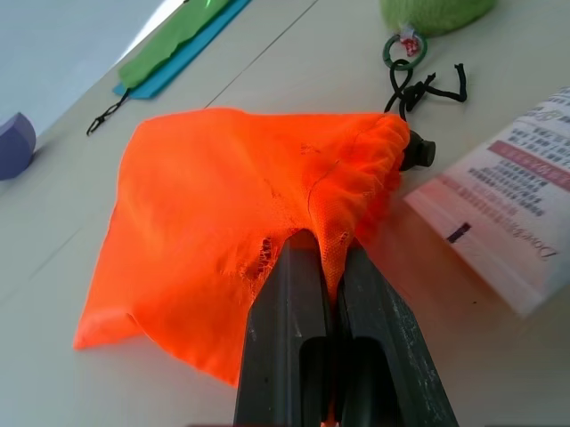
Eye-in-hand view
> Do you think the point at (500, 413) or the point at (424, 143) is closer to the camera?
The point at (500, 413).
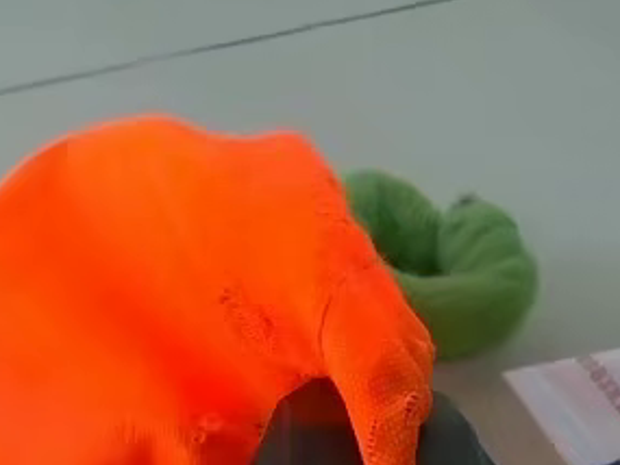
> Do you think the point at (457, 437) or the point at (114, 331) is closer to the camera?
The point at (457, 437).
